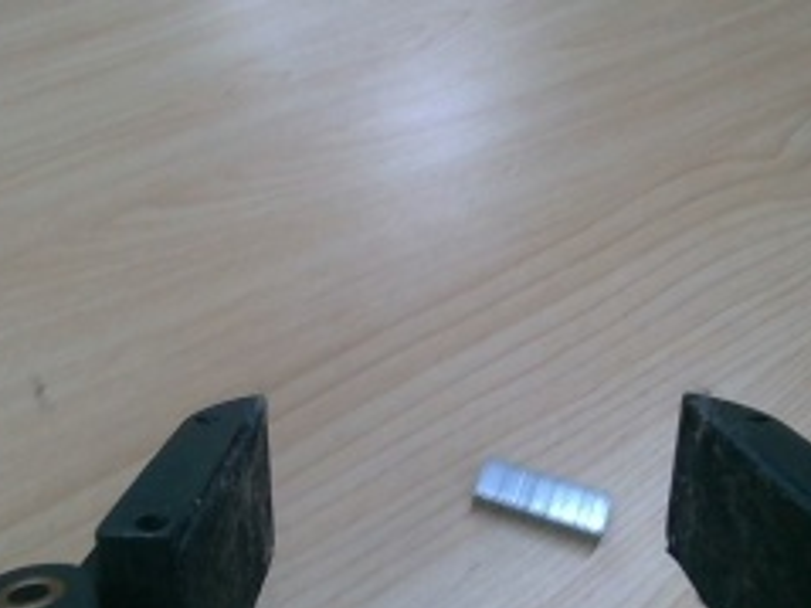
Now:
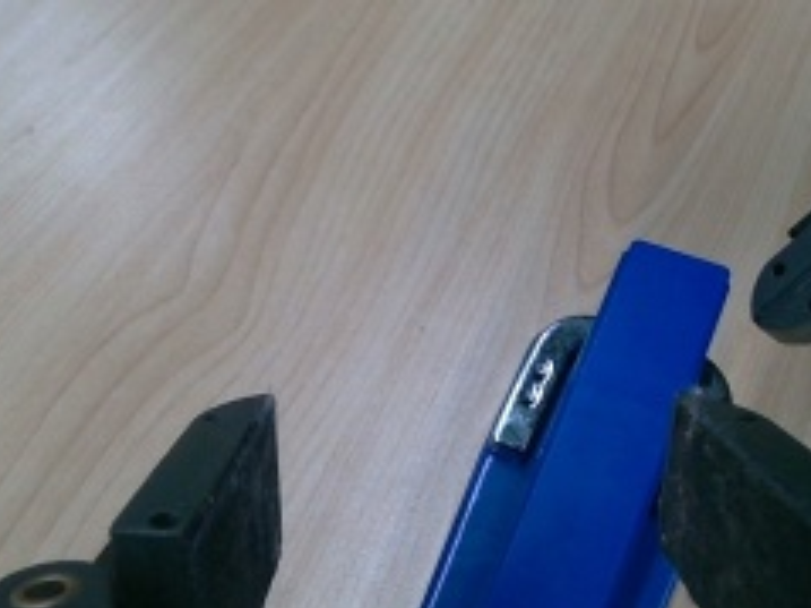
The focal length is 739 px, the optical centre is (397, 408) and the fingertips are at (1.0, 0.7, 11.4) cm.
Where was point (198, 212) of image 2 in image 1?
[796, 116]
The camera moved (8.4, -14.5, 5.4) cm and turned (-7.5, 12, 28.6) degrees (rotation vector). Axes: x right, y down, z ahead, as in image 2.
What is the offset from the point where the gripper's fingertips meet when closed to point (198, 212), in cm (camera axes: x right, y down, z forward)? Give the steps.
Match in image 1: (796, 116)
Lens distortion: small
Without the rotation = (796, 116) rotated by (7.5, -12, -28.6) degrees = (435, -99)
Parallax in y = -99 - 212 = -311 px
Pixels from centre = -99 - 408 = -507 px
Depth = (focal length · move down - pixels from centre · move ahead) / parallax = (739 · (-14.5) - (-507) · 5.4) / (-311) = (-10715.5 - (-2737.8)) / (-311) = -7977.7 / (-311) = 25.7 cm
Right of the camera = (x - centre x) · depth / focal length = (198 - 397) · 25.7 / 739 = -6.9 cm
Down from the camera = (y - centre y) · depth / focal length = (212 - 408) · 25.7 / 739 = -6.8 cm
Offset = (right, down, depth) - fingertips = (-6.9, -6.8, 25.7) - (1.0, 0.7, 11.4) = (-7.9, -7.5, 14.3) cm
Is that point where the fingertips would close? no
